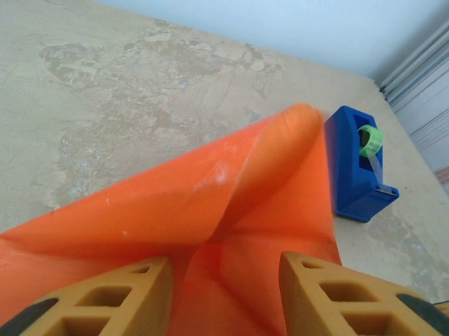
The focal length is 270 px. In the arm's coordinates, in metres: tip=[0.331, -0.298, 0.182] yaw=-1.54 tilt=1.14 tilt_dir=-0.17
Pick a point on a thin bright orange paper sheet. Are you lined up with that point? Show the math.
Thin bright orange paper sheet: pixel (198, 224)
Spot straight below the gripper: (140, 323)
Gap right in the picture ≈ -0.017 m (as if seen from straight overhead; perspective puts the point's pixel right of the landing spot)
Gap up in the picture ≈ 0.004 m
Picture right, in the arm's axes = (cos(yaw), sin(yaw)) = (cos(-1.54), sin(-1.54)) = (0.031, -1.000)
Picture up, in the arm's axes = (-sin(yaw), cos(yaw)) = (1.000, 0.031)
Move = gap right · picture right + gap up · picture up = -0.017 · (0.031, -1.000) + 0.004 · (1.000, 0.031) = (0.003, 0.017) m
New position = tip + move = (0.331, -0.298) + (0.003, 0.017) = (0.334, -0.281) m
Distance to move = √(0.003² + 0.017²) = 0.017 m
Lined up (within 0.02 m)? 0.017 < 0.02, so yes
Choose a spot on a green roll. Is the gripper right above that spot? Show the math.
Green roll: pixel (372, 136)
Spot straight below the gripper: (140, 323)
Gap right in the picture ≈ 0.247 m
Gap up in the picture ≈ 0.219 m
Picture right, in the arm's axes = (cos(yaw), sin(yaw)) = (cos(-1.54), sin(-1.54)) = (0.031, -1.000)
Picture up, in the arm's axes = (-sin(yaw), cos(yaw)) = (1.000, 0.031)
Move = gap right · picture right + gap up · picture up = 0.247 · (0.031, -1.000) + 0.219 · (1.000, 0.031) = (0.227, -0.240) m
New position = tip + move = (0.331, -0.298) + (0.227, -0.240) = (0.558, -0.538) m
Distance to move = √(0.227² + (-0.240)²) = 0.330 m
Lined up (within 0.02 m)? 0.330 ≥ 0.02, so no
